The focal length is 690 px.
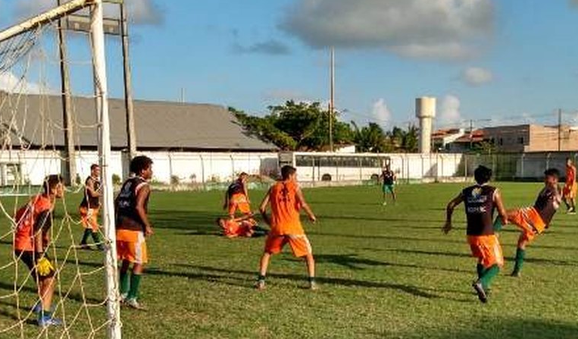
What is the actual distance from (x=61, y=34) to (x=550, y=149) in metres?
78.1

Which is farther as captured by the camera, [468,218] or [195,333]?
[468,218]

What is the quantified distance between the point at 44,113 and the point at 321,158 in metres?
50.0

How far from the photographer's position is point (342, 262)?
1160cm

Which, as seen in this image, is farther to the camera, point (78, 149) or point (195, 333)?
point (195, 333)

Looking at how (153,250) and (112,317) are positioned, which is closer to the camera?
(112,317)

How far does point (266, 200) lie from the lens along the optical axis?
977cm

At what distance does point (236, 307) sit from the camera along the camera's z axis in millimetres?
8230

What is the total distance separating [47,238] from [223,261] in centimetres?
448

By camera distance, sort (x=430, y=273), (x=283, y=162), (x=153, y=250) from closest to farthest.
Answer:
(x=430, y=273) < (x=153, y=250) < (x=283, y=162)

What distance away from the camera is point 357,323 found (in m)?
7.38

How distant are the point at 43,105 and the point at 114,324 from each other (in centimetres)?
173

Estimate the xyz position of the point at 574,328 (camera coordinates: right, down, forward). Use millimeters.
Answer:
(2961, 1649, 7053)

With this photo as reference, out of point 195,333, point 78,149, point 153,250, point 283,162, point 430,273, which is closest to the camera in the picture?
point 78,149

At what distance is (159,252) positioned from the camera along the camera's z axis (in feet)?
44.0

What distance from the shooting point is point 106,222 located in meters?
4.30

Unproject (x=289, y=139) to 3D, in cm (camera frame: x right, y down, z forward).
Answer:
(8, -268, 6339)

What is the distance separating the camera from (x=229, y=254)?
1292 centimetres

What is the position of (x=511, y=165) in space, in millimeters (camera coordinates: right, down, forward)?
(19616, -335, 60600)

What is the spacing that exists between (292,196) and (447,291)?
2.42 m

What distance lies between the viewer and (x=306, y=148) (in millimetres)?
66413

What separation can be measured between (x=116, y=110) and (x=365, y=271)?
1993 inches

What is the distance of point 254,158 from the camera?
55.1 metres
